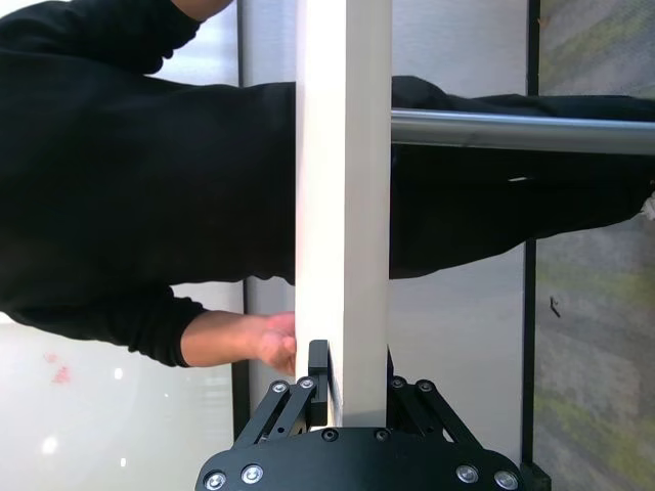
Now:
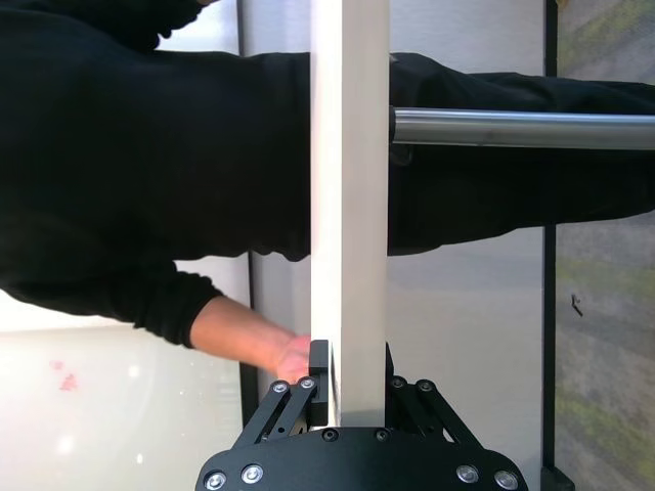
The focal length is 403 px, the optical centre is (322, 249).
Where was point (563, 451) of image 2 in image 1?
[540, 447]
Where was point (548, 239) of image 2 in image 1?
[528, 245]
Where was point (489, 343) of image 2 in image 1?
[472, 343]
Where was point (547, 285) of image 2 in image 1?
[527, 288]
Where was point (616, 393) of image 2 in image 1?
[590, 390]
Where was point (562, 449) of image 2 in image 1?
[539, 445]
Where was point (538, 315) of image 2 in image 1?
[519, 317]
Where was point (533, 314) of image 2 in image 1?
[514, 316]
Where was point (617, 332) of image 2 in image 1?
[591, 332]
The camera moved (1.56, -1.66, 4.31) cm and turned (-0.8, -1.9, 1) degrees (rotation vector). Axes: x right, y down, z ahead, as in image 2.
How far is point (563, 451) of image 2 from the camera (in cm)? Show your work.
Match in image 1: (540, 447)
Lens distortion: small
Corrected for the turn = (540, 447) rotated by (0.8, 1.9, -1) degrees = (559, 440)
Disparity in y = 440 - 451 = -11 px
Pixels from centre = 440 - 249 = 191 px
Depth = (focal length * move down - pixels from centre * move ahead) / disparity = (403 * (-1.66) - 191 * 4.31) / (-11) = (-668.98 - 823.21) / (-11) = -1492.19 / (-11) = 135.7 cm
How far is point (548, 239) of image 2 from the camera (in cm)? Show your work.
Match in image 1: (528, 245)
Lens distortion: small
Corrected for the turn = (528, 245) rotated by (0.8, 1.9, -1) degrees = (545, 235)
Disparity in y = 235 - 239 = -4 px, too small to triangulate
Depth by eye: about 133.3 cm
